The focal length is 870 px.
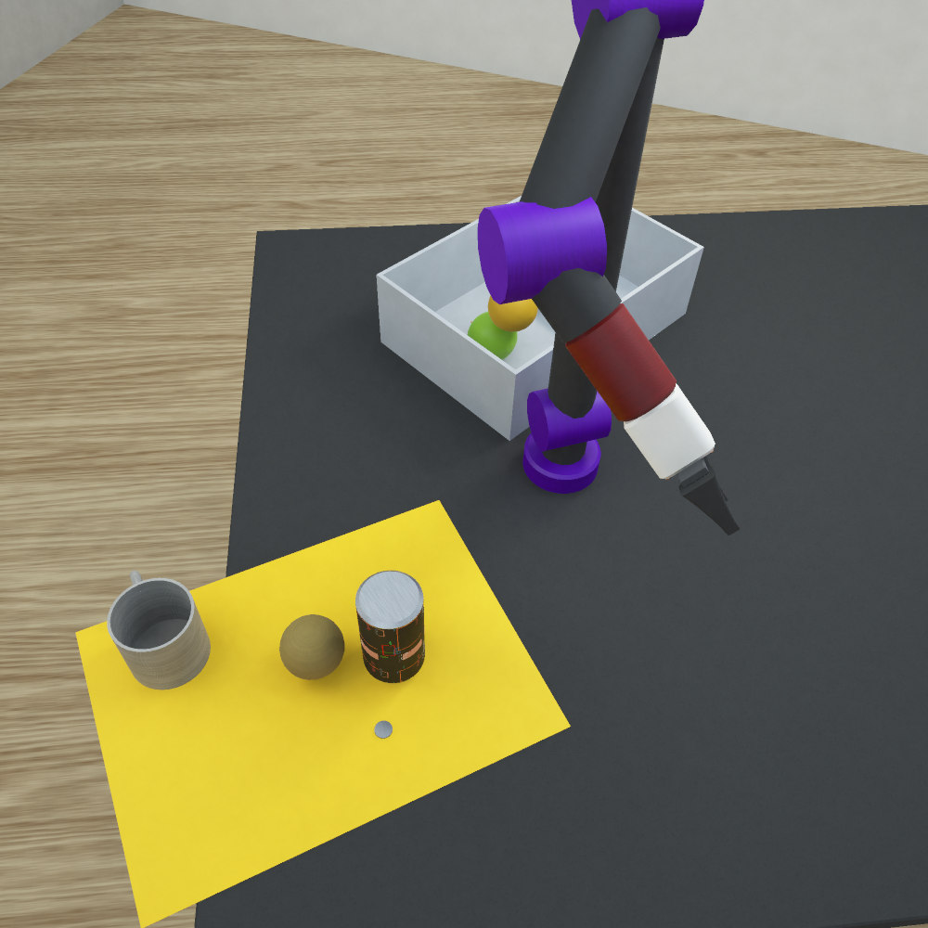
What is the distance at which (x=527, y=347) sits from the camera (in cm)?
125.5

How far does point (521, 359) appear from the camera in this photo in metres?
1.24

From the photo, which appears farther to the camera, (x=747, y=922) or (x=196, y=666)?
(x=196, y=666)

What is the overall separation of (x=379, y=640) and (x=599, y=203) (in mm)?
460

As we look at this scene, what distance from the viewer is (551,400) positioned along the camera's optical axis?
100.6 cm

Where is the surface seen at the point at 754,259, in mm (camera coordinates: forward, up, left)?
(1406, 330, -468)

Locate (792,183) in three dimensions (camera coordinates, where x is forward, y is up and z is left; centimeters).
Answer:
(319.3, 102.8, -120.1)

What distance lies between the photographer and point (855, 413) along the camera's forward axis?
1188 mm

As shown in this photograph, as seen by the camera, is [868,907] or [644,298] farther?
[644,298]

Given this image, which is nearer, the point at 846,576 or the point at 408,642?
the point at 408,642

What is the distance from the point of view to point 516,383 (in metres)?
1.06

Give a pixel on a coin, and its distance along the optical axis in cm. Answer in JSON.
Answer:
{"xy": [383, 729], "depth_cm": 88.2}

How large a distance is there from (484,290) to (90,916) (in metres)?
1.32

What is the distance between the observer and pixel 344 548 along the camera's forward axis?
1.02m

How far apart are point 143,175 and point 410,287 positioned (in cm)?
232.5

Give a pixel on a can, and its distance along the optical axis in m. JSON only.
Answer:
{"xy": [391, 625], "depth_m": 0.825}

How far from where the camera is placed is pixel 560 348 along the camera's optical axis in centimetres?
94.3

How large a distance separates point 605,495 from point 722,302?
1.437ft

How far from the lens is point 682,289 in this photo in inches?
49.42
